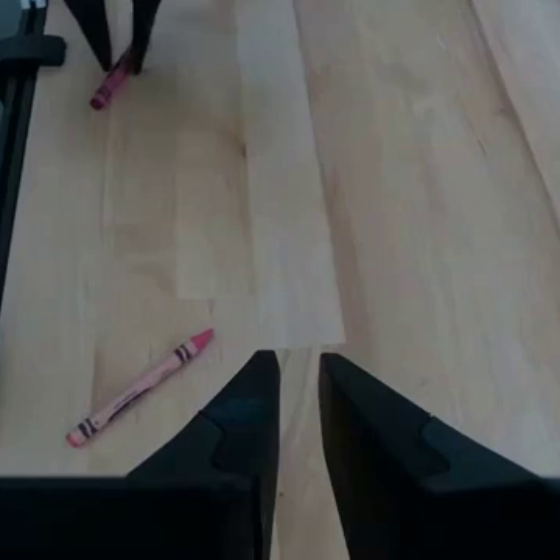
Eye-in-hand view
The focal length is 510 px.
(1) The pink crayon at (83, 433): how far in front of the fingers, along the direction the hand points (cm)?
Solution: 12.0 cm
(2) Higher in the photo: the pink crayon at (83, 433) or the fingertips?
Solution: the fingertips
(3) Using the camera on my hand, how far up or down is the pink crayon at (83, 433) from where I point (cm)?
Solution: 10.7 cm down
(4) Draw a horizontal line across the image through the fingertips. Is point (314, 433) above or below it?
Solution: below
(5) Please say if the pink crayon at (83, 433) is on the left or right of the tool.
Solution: left
